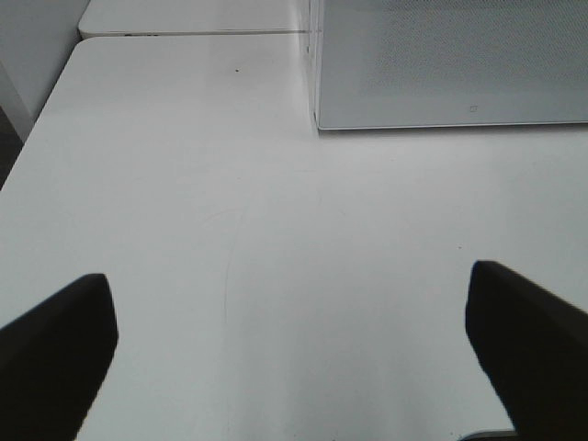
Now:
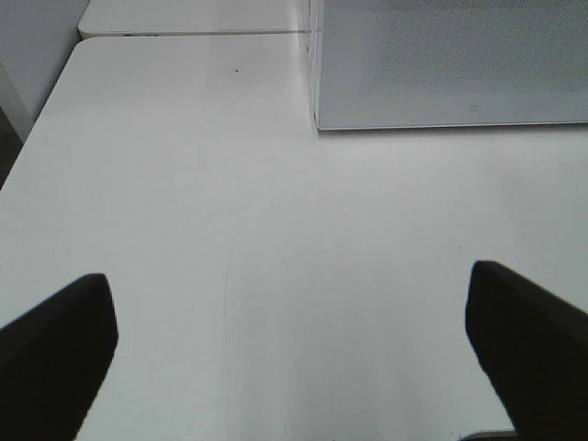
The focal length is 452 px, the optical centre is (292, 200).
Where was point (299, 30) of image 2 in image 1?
[300, 30]
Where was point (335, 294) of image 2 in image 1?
[335, 294]
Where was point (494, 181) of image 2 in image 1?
[494, 181]
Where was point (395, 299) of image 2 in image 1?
[395, 299]
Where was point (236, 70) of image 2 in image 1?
[236, 70]
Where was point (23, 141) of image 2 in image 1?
[23, 141]
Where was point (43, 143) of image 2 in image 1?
[43, 143]
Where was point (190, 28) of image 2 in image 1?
[190, 27]
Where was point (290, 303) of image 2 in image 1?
[291, 303]
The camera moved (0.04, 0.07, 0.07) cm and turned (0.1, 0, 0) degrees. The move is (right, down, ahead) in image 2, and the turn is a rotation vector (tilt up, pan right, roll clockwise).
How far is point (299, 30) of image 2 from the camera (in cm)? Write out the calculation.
In image 1: (300, 30)
Lens distortion: small
With the camera's turn undone = (300, 30) rotated by (-0.1, 0, 0) degrees = (300, 31)
Shift in x = 300 - 299 = 1 px, too small to triangulate
Depth by eye ≈ 69.4 cm
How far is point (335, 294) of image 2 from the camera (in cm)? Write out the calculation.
In image 1: (335, 294)
Lens distortion: small
With the camera's turn undone = (335, 294) rotated by (-0.1, 0, 0) degrees = (335, 295)
Shift in y = 295 - 294 = 1 px, too small to triangulate
Depth by eye ≈ 39.2 cm
